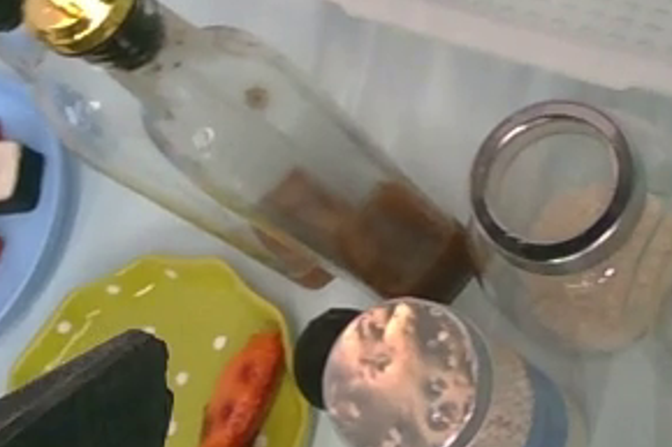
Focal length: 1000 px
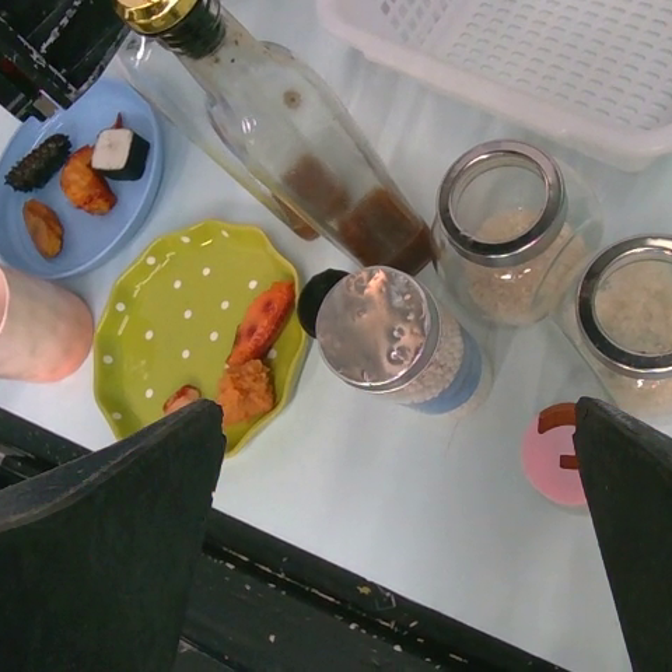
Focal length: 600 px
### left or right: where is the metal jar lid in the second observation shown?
right

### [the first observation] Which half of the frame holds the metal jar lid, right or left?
right

